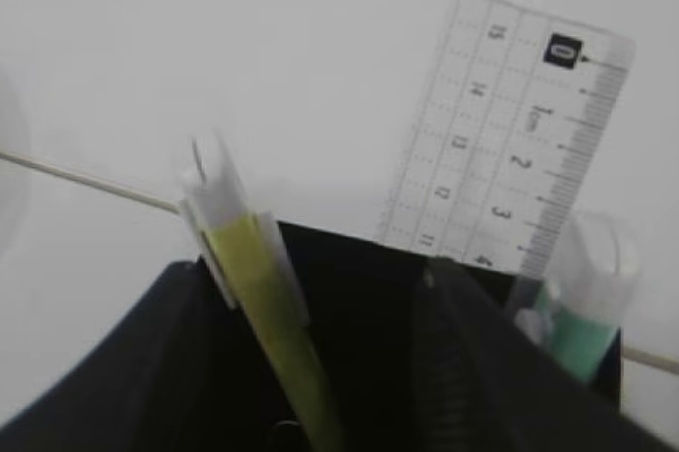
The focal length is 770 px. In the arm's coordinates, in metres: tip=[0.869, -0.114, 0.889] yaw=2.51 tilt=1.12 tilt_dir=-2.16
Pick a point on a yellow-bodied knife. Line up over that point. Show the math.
Yellow-bodied knife: at (273, 309)
Spot straight below the gripper: (318, 372)
Error right in the image ≈ -0.007 m
Error up in the image ≈ 0.006 m
Image right, in the arm's axes = (cos(yaw), sin(yaw)) = (cos(2.51), sin(2.51)) = (-0.807, 0.590)
Image up, in the arm's axes = (-sin(yaw), cos(yaw)) = (-0.590, -0.807)
Move = error right × image right + error up × image up = -0.007 × (-0.807, 0.590) + 0.006 × (-0.590, -0.807) = (0.002, -0.009) m
New position = tip + move = (0.869, -0.114) + (0.002, -0.009) = (0.871, -0.123) m
Distance to move = √(0.002² + (-0.009)²) = 0.009 m
Lined up already (within 0.02 m)? 0.009 < 0.02, so yes
